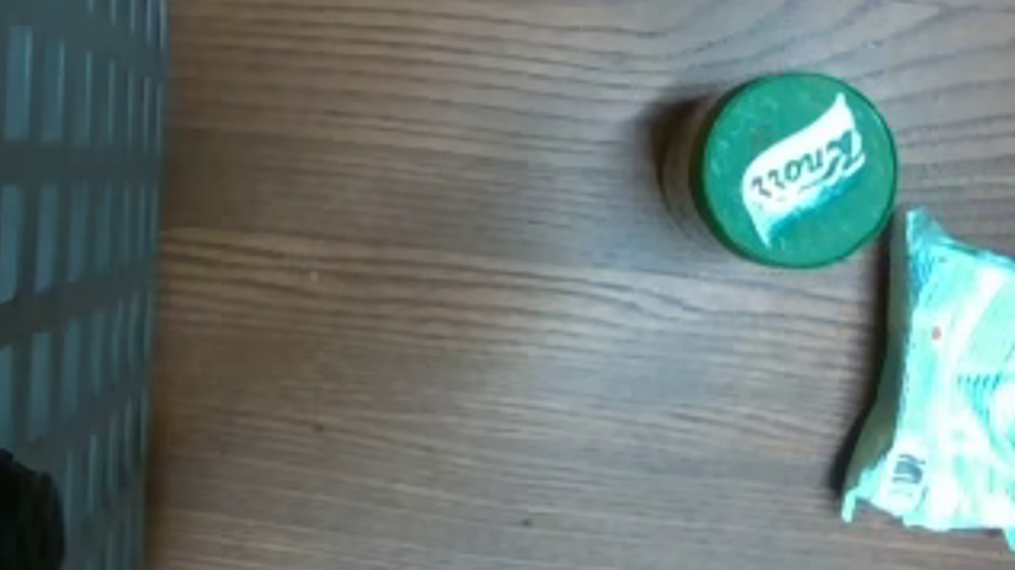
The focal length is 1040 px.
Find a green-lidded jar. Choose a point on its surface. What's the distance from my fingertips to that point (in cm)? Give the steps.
Where the fingertips would meet: at (521, 511), depth ~ 9.5 cm
Green-lidded jar: at (779, 161), depth ~ 33.6 cm
Forward = object depth - fingertip depth = 33.6 - 9.5 = 24.1 cm
Right of the fingertips ~ 8.1 cm
Down from the fingertips ~ -2.8 cm
Distance = sqrt(forward**2 + right**2 + down**2) = sqrt(24.1**2 + 8.1**2 + (-2.8)**2) = 25.6 cm
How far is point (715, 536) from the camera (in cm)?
42.0
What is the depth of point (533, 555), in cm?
41.7
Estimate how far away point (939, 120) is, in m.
0.43
